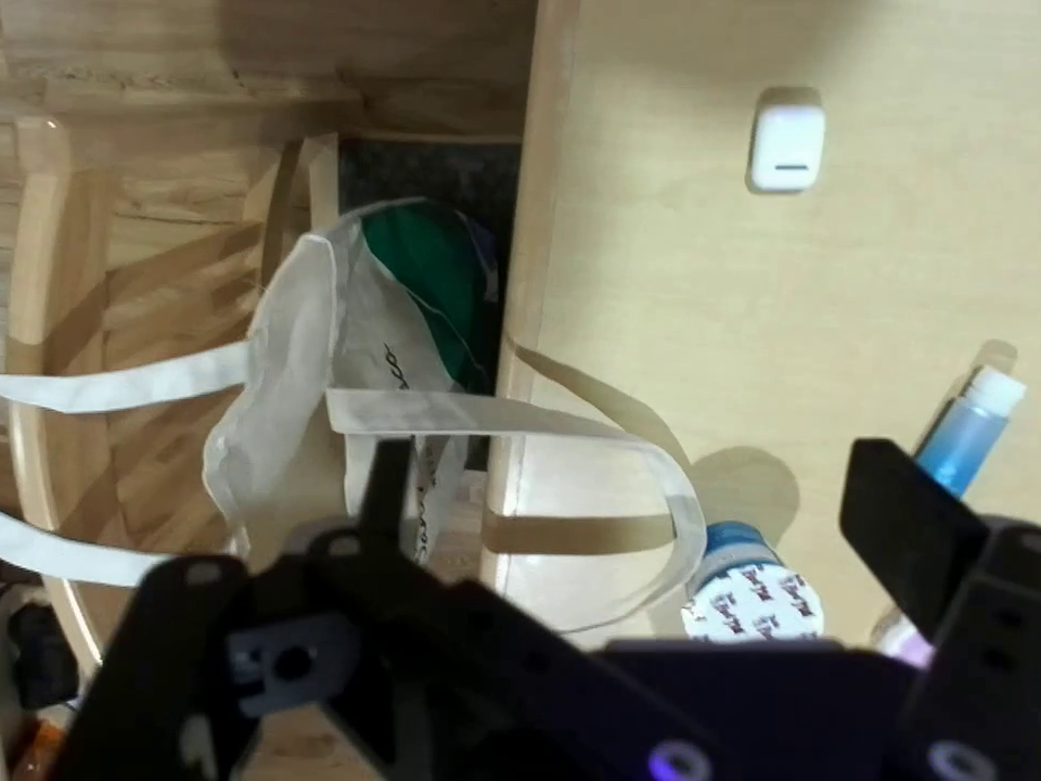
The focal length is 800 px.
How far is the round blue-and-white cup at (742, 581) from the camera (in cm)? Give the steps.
Physical size ≈ 8.3 cm
Edges: (691, 581), (807, 581)
Size in the image = 807 − 691 = 116 px
Distance from the camera = focal length × physical size ÷ size in the image = 800 × 8.3 ÷ 116 = 57.2 cm
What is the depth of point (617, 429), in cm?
60.7
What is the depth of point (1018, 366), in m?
0.585
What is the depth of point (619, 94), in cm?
52.1
